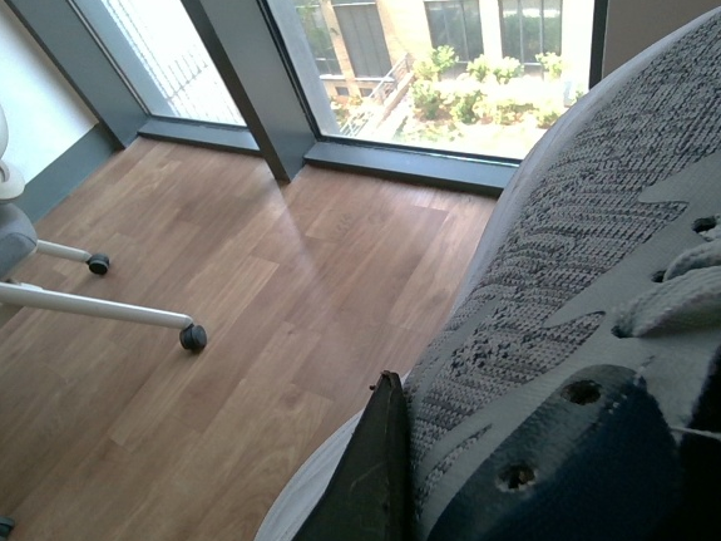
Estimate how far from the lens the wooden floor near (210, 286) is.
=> Around 124.7 cm
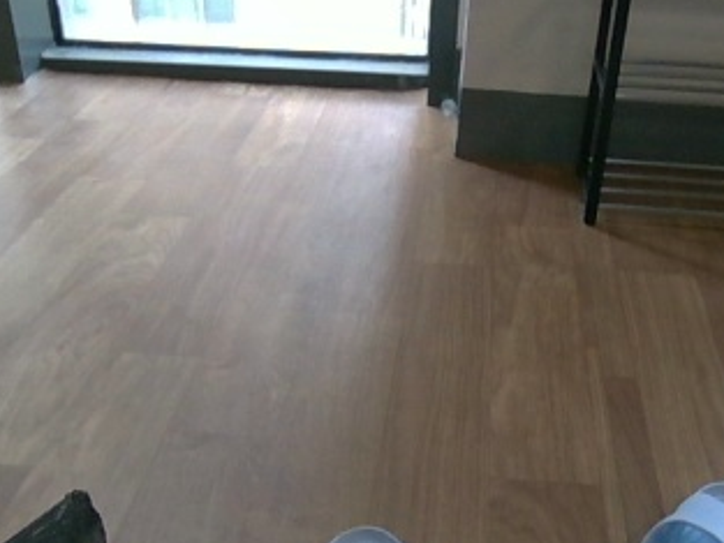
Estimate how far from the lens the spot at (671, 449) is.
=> Around 83.7 cm
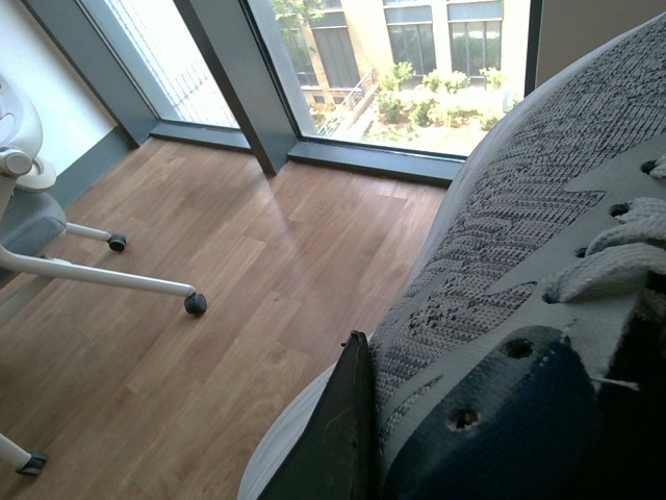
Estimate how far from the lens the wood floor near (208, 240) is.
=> Around 131.8 cm
